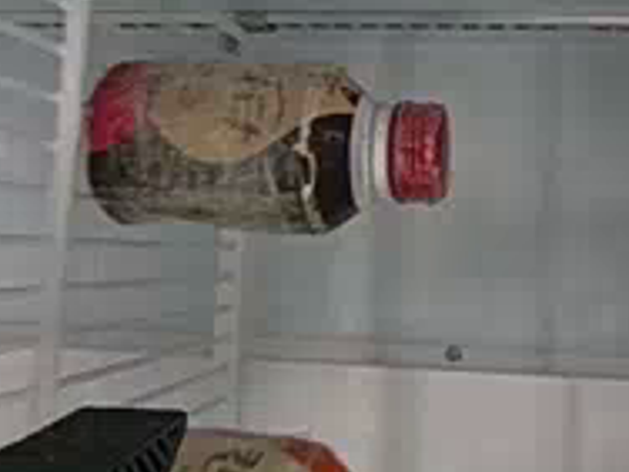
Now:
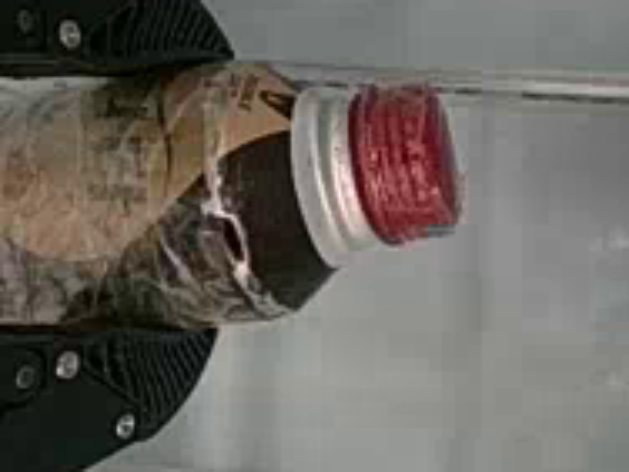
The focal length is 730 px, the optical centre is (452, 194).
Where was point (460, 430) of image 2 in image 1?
[548, 294]
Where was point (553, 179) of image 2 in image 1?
[614, 94]
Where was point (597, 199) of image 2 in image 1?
out of view
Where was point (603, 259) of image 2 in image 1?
out of view
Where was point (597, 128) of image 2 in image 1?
out of view
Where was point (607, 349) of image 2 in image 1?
out of view
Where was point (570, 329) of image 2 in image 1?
out of view
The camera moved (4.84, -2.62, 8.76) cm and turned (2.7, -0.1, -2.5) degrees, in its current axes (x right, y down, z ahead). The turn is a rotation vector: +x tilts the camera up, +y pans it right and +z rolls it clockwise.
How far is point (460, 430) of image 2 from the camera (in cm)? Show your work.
In image 1: (548, 294)
Lens distortion: small
With the camera's turn undone = (548, 294) rotated by (-2.7, 0.1, 2.5) degrees = (545, 333)
Shift in y = 333 - 430 = -97 px
Pixels from centre = 333 - 194 = 139 px
Depth = (focal length · move down - pixels from centre · move ahead) / shift = (730 · (-2.62) - 139 · 8.76) / (-97) = (-1912.6 - 1217.64) / (-97) = -3130.24 / (-97) = 32.3 cm
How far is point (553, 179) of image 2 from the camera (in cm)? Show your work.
In image 1: (614, 94)
Lens distortion: small
With the camera's turn undone = (614, 94) rotated by (-2.7, 0.1, 2.5) degrees = (618, 136)
Shift in x = 618 - 553 = 65 px
Pixels from centre = 618 - 452 = 166 px
Depth = (focal length · move right - pixels from centre · move ahead) / shift = (730 · 4.84 - 166 · 8.76) / 65 = (3533.2 - 1454.16) / 65 = 2079.04 / 65 = 32.0 cm
